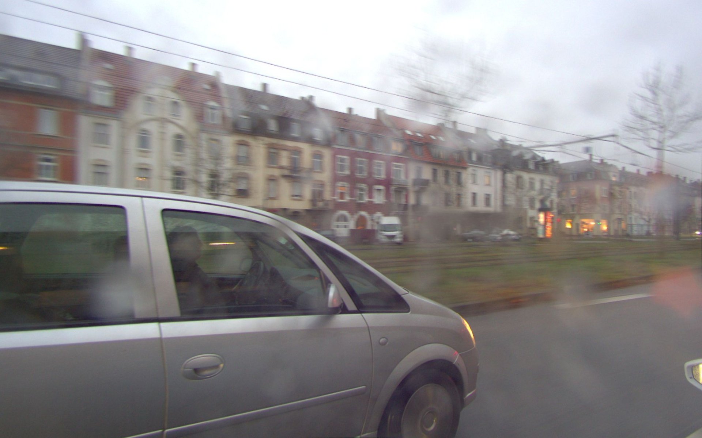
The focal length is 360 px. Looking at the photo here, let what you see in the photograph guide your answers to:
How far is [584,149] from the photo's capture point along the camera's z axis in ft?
64.3

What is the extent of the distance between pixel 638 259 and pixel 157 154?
116 ft

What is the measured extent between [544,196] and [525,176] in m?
6.66

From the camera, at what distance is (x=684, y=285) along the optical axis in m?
9.31

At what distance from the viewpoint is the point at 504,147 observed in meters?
27.7

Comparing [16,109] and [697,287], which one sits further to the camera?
[16,109]

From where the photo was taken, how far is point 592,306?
21.9ft

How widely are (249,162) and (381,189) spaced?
1744 centimetres

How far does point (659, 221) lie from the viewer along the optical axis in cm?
1511

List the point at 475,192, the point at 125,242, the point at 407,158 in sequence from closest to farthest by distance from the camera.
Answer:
the point at 125,242
the point at 407,158
the point at 475,192

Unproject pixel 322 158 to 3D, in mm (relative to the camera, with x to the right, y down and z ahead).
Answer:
(-3667, -7164, 42255)

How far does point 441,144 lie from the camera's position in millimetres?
7714

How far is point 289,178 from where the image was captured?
1537 inches

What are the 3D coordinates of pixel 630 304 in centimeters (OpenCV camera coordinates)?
(522, 150, 679)

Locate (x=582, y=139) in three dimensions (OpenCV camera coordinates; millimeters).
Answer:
(12467, -4282, 19648)

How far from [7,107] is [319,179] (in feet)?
88.2

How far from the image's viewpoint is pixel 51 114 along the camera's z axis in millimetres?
28929

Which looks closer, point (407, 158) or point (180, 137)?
point (180, 137)

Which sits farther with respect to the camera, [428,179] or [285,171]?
[428,179]

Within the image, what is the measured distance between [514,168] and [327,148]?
37.7 metres

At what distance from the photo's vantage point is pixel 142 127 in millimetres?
32195

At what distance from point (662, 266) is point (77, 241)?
50.3ft

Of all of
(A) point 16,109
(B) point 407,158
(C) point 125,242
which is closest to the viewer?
(C) point 125,242
